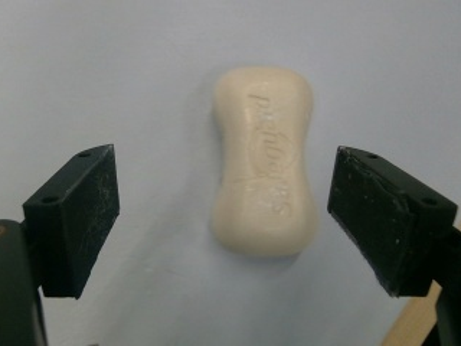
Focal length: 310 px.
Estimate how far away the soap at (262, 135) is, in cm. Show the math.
True size ≈ 9.0 cm
Opposite edges: (262, 67), (262, 255)
Apparent size = 255 − 67 = 188 px
Distance from the camera = focal length × true size / apparent size = 310 × 9.0 / 188 = 14.8 cm
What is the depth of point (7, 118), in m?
0.173
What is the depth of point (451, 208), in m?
0.071
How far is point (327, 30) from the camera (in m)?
0.185
